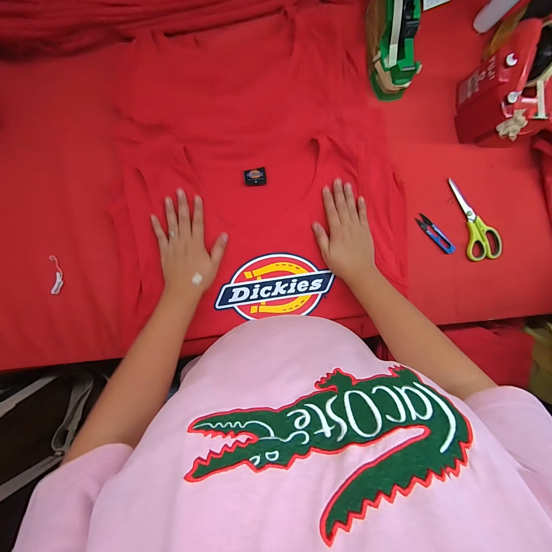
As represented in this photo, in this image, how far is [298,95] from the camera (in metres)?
0.493

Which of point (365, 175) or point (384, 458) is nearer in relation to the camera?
point (384, 458)

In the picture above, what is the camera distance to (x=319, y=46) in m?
0.486

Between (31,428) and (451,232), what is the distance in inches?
42.90

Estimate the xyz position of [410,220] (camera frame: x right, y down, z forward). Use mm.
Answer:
(275, -114, 547)

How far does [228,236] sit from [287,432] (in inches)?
14.91

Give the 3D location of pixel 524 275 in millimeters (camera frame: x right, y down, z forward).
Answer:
(528, 0, 569)

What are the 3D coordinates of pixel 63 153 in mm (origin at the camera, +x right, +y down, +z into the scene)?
(-373, -215, 469)

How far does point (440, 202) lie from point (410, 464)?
537 millimetres

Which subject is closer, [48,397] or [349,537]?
[349,537]

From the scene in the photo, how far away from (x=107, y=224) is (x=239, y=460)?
47.1 centimetres

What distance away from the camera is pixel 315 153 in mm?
499

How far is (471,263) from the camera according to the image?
1.833 ft

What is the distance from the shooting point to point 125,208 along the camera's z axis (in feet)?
1.584

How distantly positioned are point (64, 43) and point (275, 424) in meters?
0.660

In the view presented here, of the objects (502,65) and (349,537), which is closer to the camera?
(349,537)

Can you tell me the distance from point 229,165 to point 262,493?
482 millimetres

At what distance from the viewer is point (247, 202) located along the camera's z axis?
51.3 centimetres

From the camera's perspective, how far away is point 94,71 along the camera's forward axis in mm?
464

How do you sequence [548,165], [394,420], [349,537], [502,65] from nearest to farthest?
1. [349,537]
2. [394,420]
3. [502,65]
4. [548,165]

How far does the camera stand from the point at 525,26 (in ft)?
1.529

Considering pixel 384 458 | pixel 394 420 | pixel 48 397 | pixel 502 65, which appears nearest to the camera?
pixel 384 458

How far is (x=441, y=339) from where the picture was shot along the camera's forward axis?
371 millimetres
